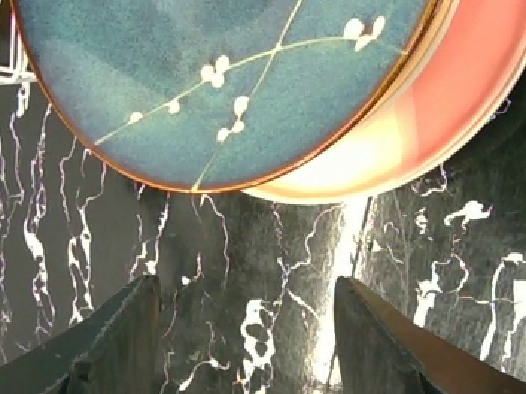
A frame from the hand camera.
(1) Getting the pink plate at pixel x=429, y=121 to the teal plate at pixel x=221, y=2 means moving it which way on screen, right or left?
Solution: Left.
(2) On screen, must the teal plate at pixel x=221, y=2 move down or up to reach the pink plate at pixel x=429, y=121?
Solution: Down.
